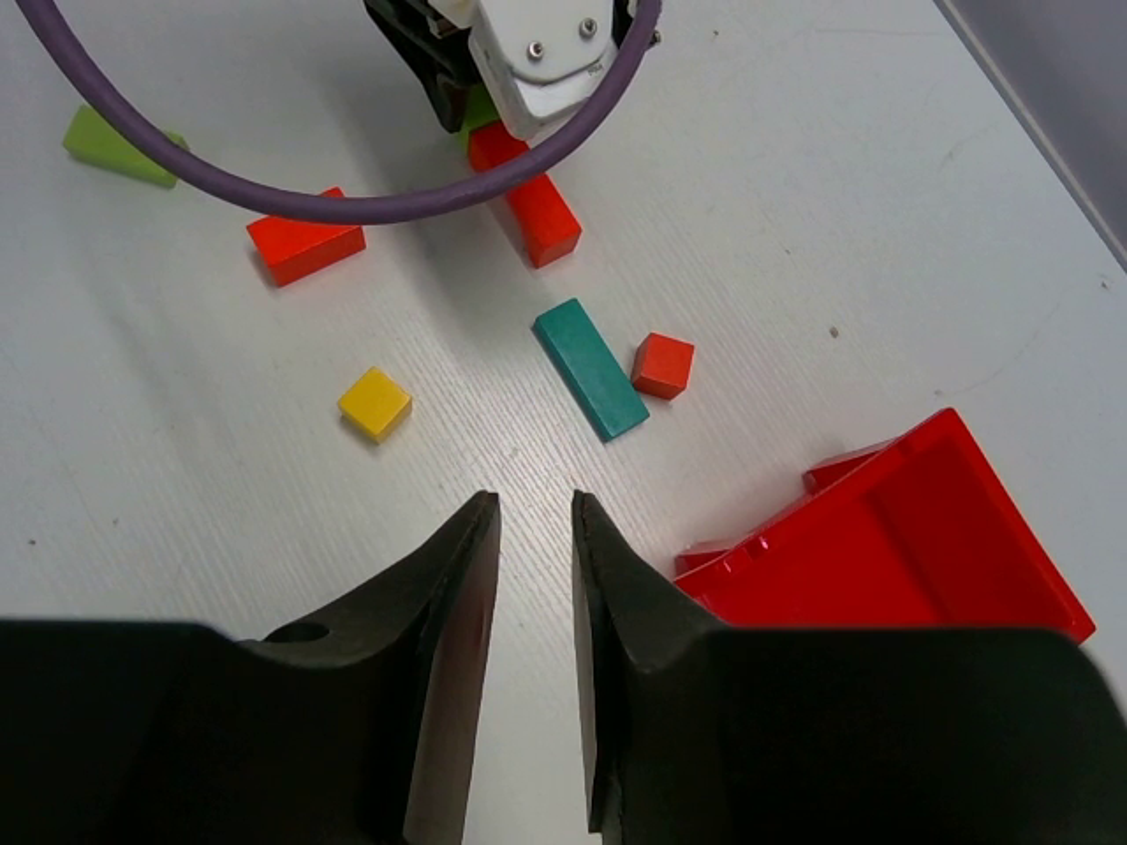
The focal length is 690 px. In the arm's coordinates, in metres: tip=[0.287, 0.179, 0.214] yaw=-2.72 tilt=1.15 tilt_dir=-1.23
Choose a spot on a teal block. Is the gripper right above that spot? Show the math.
Teal block: pixel (566, 330)
Where the gripper would land: (476, 564)
Gap right in the picture ≈ 0.041 m
Gap up in the picture ≈ 0.121 m
Picture right, in the arm's axes = (cos(yaw), sin(yaw)) = (cos(-2.72), sin(-2.72)) = (-0.912, -0.409)
Picture up, in the arm's axes = (-sin(yaw), cos(yaw)) = (0.409, -0.912)
Move = gap right × picture right + gap up × picture up = 0.041 × (-0.912, -0.409) + 0.121 × (0.409, -0.912) = (0.012, -0.127) m
Goal = tip + move = (0.287, 0.179) + (0.012, -0.127) = (0.299, 0.052) m
Distance to move = √(0.012² + (-0.127)²) = 0.128 m
Lined up (within 0.02 m)? 0.128 ≥ 0.02, so no
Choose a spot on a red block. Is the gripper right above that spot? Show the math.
Red block: pixel (294, 247)
Where the gripper would land: (476, 564)
Gap right in the picture ≈ -0.096 m
Gap up in the picture ≈ 0.148 m
Picture right, in the arm's axes = (cos(yaw), sin(yaw)) = (cos(-2.72), sin(-2.72)) = (-0.912, -0.409)
Picture up, in the arm's axes = (-sin(yaw), cos(yaw)) = (0.409, -0.912)
Move = gap right × picture right + gap up × picture up = -0.096 × (-0.912, -0.409) + 0.148 × (0.409, -0.912) = (0.148, -0.096) m
Goal = tip + move = (0.287, 0.179) + (0.148, -0.096) = (0.435, 0.083) m
Distance to move = √(0.148² + (-0.096)²) = 0.176 m
Lined up (within 0.02 m)? 0.176 ≥ 0.02, so no
